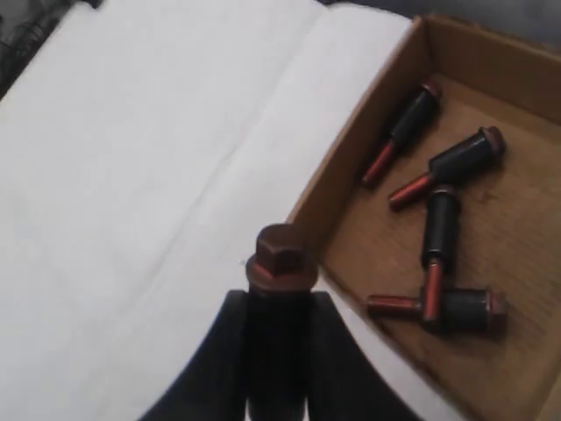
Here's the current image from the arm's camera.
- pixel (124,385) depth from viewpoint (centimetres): 31
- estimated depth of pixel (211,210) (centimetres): 34
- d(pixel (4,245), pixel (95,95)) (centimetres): 18
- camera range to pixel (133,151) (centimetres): 41
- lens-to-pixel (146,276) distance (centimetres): 34
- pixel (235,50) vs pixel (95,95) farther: pixel (95,95)
